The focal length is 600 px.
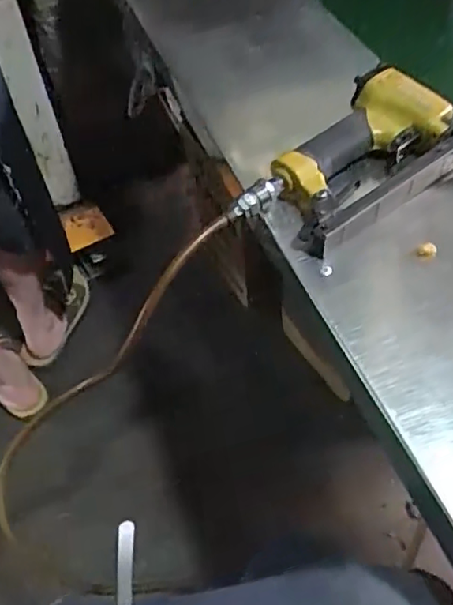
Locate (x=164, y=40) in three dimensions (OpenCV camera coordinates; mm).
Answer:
(-124, -525, 1208)

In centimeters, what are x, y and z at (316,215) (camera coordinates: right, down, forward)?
(7.6, -7.4, 50.5)

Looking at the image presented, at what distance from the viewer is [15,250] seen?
3.351 ft

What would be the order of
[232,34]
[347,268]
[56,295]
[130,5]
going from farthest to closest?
[56,295] → [232,34] → [130,5] → [347,268]

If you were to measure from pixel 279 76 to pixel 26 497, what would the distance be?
108.2 centimetres

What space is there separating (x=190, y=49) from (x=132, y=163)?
37.4 centimetres

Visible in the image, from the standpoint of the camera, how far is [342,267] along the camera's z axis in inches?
19.64

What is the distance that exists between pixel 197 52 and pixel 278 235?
844 millimetres

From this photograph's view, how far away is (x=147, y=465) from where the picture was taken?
3.818ft

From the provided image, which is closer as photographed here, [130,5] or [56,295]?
[130,5]

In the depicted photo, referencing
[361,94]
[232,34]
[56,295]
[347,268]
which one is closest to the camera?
[347,268]

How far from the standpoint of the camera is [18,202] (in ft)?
2.987

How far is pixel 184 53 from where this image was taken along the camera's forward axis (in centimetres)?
124.6

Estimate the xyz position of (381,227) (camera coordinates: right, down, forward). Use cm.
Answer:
(13.4, -6.4, 51.6)

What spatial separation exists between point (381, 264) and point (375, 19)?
3.375ft

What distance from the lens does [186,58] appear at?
1261 mm

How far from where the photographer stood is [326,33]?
1389mm

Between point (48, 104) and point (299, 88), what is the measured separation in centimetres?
59.5

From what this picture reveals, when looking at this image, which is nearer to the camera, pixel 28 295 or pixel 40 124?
pixel 28 295

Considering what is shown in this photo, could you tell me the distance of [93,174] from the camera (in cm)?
151.0

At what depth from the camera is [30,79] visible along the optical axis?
123.8cm

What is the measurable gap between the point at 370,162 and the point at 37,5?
1.045 meters

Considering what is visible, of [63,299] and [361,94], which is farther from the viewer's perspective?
[63,299]
